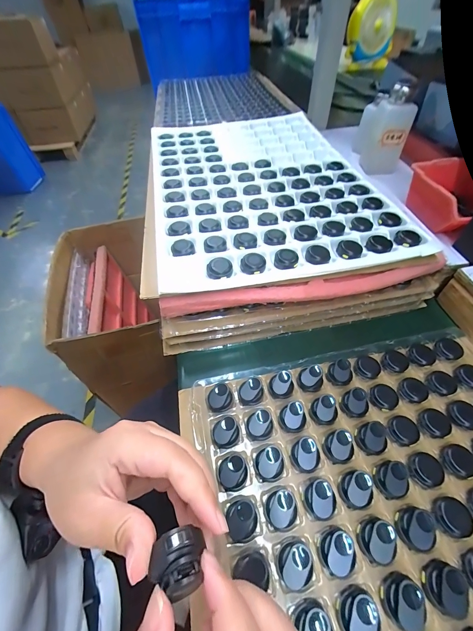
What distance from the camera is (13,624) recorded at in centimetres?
18.0

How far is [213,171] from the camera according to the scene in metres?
0.464

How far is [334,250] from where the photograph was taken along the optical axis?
34.3 centimetres

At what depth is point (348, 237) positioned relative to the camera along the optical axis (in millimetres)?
352

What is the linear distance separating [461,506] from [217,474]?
0.220 meters

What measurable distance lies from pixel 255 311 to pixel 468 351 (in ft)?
0.876

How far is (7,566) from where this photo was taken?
189 millimetres

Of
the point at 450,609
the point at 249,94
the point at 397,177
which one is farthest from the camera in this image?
the point at 249,94

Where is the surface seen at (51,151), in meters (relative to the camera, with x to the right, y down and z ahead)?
(-1.506, -1.330, 2.187)

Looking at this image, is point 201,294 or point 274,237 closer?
point 201,294

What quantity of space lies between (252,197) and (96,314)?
463 mm

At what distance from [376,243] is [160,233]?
11.01 inches

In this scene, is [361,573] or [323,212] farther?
[323,212]

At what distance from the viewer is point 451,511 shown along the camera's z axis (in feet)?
0.779

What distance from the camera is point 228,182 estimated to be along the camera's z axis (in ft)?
1.475

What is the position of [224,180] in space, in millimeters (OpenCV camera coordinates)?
(-19, -226, 450)

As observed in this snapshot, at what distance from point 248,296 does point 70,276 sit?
23.26 inches

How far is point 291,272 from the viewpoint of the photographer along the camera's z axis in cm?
31.9

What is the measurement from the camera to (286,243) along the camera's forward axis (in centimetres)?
34.8

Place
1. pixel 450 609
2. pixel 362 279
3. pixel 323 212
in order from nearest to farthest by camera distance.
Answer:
1. pixel 450 609
2. pixel 362 279
3. pixel 323 212

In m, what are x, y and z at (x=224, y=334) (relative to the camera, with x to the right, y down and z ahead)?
(-0.015, 0.024, 0.352)

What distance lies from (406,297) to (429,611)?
0.306m

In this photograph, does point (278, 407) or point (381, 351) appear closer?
point (278, 407)
